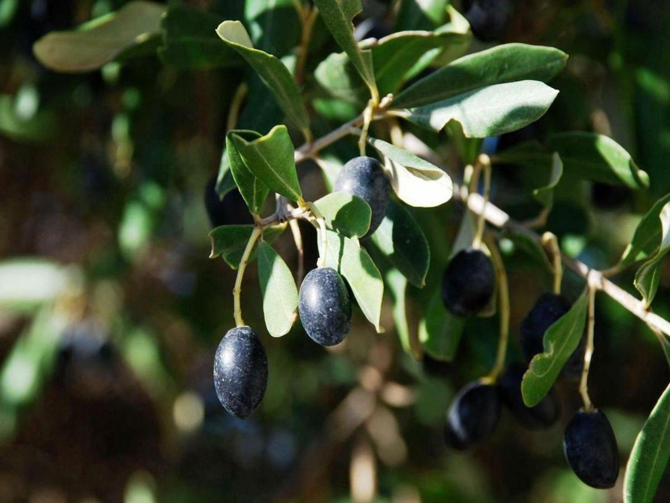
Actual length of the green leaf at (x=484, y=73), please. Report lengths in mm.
41 mm
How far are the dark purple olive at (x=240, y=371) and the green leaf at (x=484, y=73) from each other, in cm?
9.2 cm
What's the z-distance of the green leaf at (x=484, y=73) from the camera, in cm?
28.8 cm
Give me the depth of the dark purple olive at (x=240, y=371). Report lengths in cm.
25.6 cm
